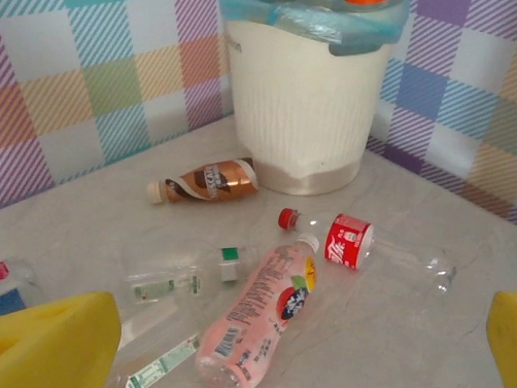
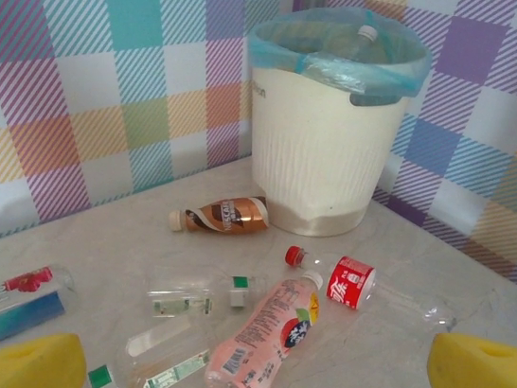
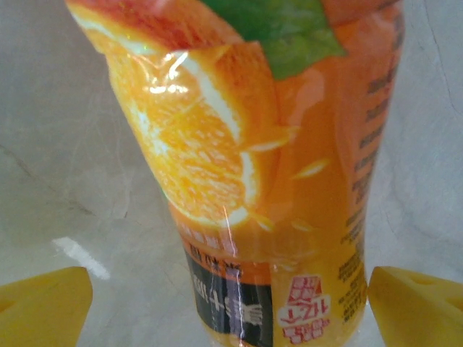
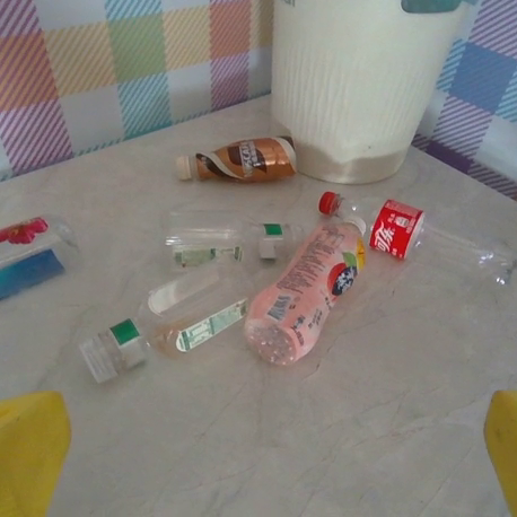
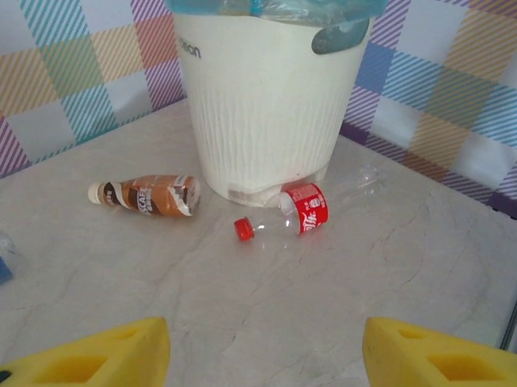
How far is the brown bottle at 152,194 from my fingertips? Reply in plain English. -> The separation between the fingertips and the brown bottle at 152,194 measures 41.4 cm.
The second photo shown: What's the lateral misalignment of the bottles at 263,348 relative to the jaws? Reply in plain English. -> The sideways correction needed to align the end effector with the bottles at 263,348 is 1.1 cm right.
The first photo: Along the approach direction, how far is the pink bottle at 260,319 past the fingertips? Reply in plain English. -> Along where the gripper points, the separation between its tips and the pink bottle at 260,319 is 22.6 cm.
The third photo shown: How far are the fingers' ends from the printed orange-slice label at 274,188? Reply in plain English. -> Measured from the fingertips, the printed orange-slice label at 274,188 is 4.6 cm away.
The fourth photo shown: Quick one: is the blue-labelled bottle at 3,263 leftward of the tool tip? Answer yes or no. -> yes
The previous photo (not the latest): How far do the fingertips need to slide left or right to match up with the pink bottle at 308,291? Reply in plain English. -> Lining my fingers up with the pink bottle at 308,291 takes a sideways move of 3.3 cm right.
